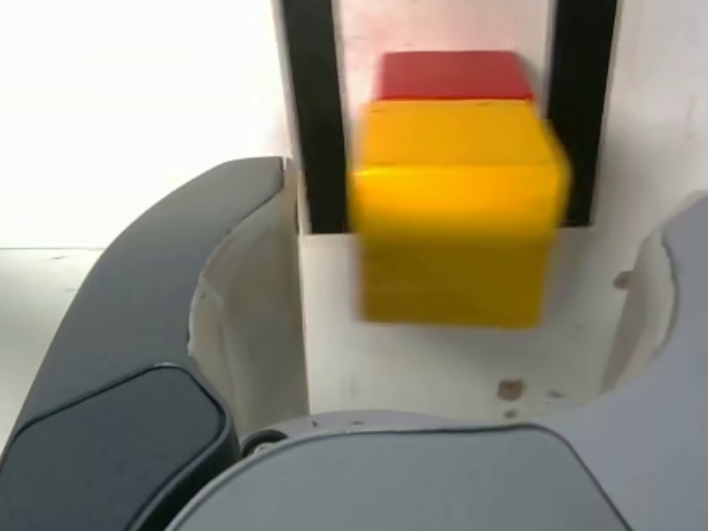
Q: Judging from the image, how far is the red cube at 456,76 from point 652,147?
A: Roughly 7.5 cm
Q: Which is closer to where the photo was taken from, the yellow cube at 459,214 or the red cube at 456,76?
A: The yellow cube
Q: Need depth of point 475,189 from the camera.
A: Roughly 12.5 cm
Q: What depth would a depth sensor at the camera report for point 50,26?
A: Roughly 19.0 cm
Q: How far into the scene is point 425,401, counting from the camera?
A: Roughly 27.5 cm
